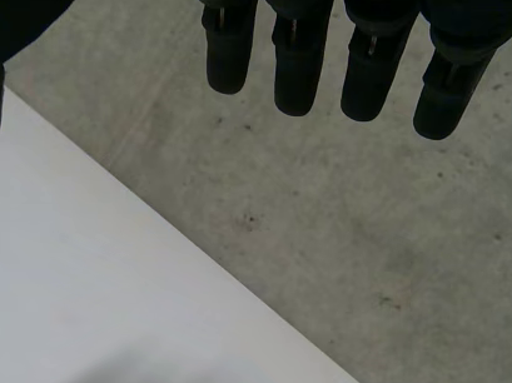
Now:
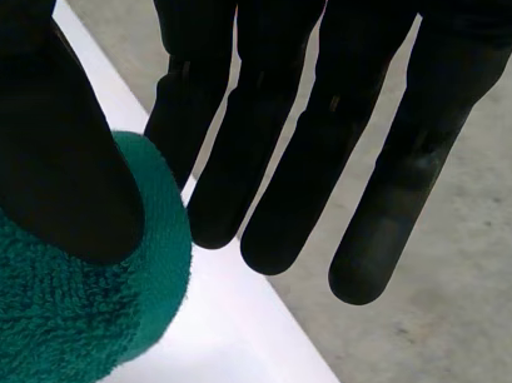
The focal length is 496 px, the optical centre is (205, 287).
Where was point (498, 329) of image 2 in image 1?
[476, 273]
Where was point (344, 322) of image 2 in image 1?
[328, 305]
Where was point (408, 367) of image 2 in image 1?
[401, 333]
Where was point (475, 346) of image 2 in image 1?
[458, 295]
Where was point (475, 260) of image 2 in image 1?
[437, 213]
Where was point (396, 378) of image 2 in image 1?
[392, 347]
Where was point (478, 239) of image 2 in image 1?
[435, 192]
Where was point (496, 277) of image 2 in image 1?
[461, 224]
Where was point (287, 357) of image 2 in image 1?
[284, 353]
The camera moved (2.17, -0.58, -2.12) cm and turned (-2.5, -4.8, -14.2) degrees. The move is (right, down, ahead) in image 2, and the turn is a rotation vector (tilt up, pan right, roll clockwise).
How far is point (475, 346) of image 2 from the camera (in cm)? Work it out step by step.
Match in image 1: (458, 295)
Lens distortion: small
Corrected for the turn = (458, 295) rotated by (2.5, 4.8, 14.2) degrees = (504, 343)
Parallax in x = 504 - 475 = 29 px
Pixels from centre = 504 - 205 = 299 px
Depth = (focal length × move right - pixels from centre × move ahead) / parallax = (496 × 2.17 - 299 × (-2.12)) / 29 = (1076.32 - (-633.88)) / 29 = 1710.2 / 29 = 59.0 cm
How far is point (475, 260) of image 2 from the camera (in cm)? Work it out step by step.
Match in image 1: (437, 213)
Lens distortion: small
Corrected for the turn = (437, 213) rotated by (2.5, 4.8, 14.2) degrees = (505, 255)
Parallax in x = 505 - 475 = 30 px
Pixels from centre = 505 - 205 = 300 px
Depth = (focal length × move right - pixels from centre × move ahead) / parallax = (496 × 2.17 - 300 × (-2.12)) / 30 = (1076.32 - (-636)) / 30 = 1712.32 / 30 = 57.1 cm
